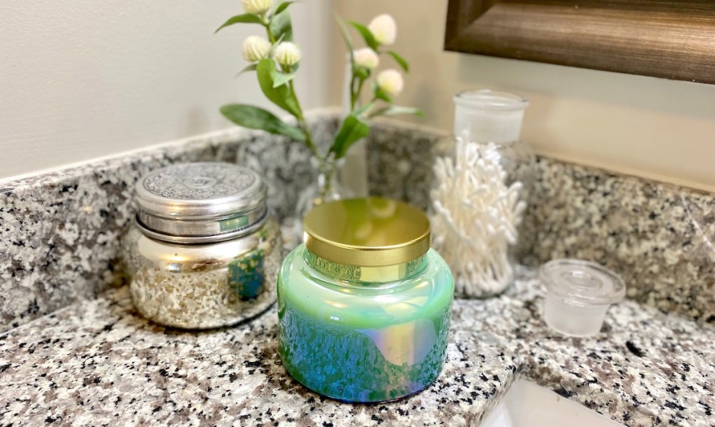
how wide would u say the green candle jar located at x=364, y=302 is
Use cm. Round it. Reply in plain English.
11 centimetres, roughly.
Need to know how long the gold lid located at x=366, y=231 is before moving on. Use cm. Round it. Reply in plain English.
Best guess, 8 centimetres.
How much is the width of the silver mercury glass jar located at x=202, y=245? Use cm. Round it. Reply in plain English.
About 11 centimetres across.
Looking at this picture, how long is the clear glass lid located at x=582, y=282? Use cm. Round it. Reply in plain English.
Around 7 centimetres long.
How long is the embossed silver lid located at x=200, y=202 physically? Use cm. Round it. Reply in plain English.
Around 9 centimetres long.
